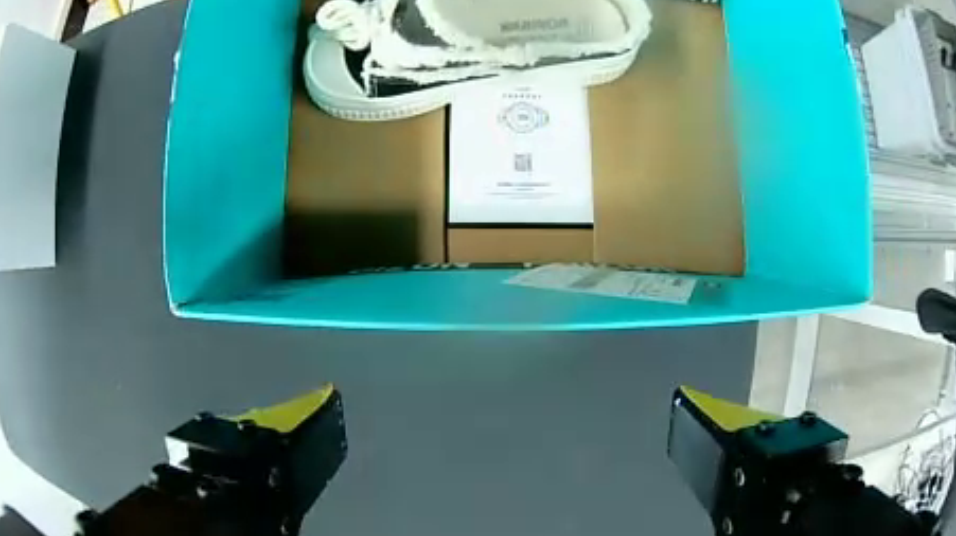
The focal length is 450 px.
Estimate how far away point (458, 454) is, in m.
0.351
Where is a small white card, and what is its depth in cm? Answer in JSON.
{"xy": [518, 151], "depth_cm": 35.1}
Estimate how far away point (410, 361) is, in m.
0.349
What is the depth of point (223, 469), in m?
0.061
